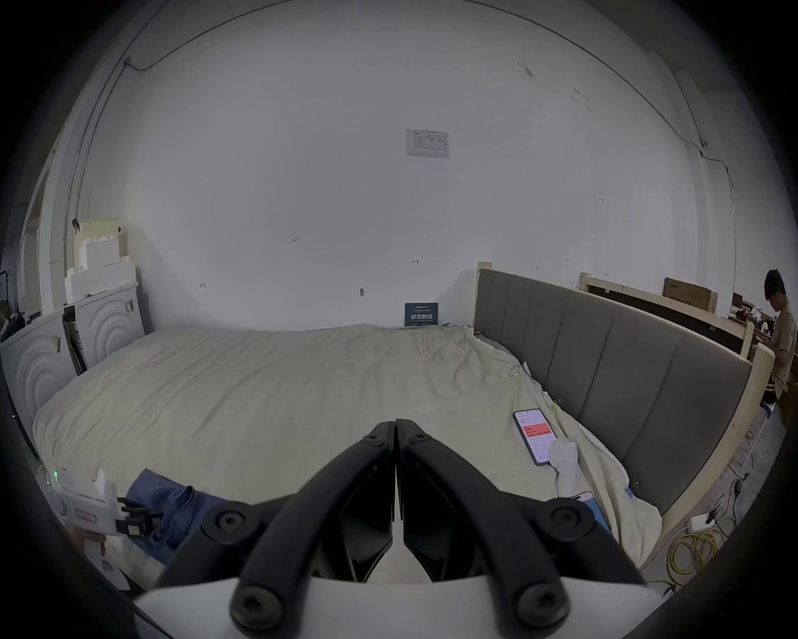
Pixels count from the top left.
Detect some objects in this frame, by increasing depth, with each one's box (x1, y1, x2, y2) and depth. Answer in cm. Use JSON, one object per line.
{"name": "smartphone", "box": [513, 409, 557, 466], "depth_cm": 42.6}
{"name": "white paper notice", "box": [406, 129, 449, 159], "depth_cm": 98.6}
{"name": "dark blue sign", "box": [404, 303, 438, 327], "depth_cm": 124.3}

